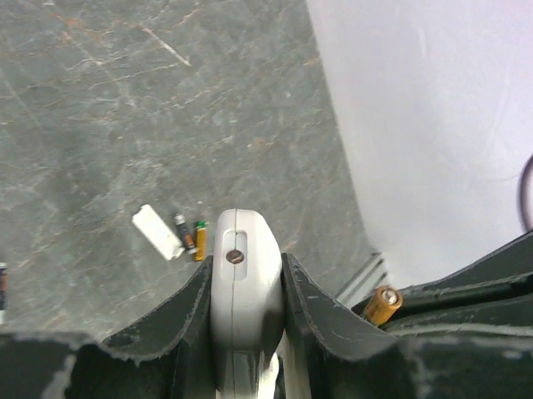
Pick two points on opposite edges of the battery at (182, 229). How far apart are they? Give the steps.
True size ≈ 4.4 cm
Edges: (176, 214), (193, 253)
Apparent size = √((193 - 176)² + (253 - 214)²) = 43 px
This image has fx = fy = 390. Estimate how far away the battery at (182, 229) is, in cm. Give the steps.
Distance from the camera = focal length × true size / apparent size = 390 × 4.4 / 43 = 39.9 cm
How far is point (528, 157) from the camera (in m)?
0.593
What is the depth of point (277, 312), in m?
0.110
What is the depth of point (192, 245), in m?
0.400
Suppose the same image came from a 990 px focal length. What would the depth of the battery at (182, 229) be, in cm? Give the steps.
Distance from the camera = focal length × true size / apparent size = 990 × 4.4 / 43 = 101.3 cm
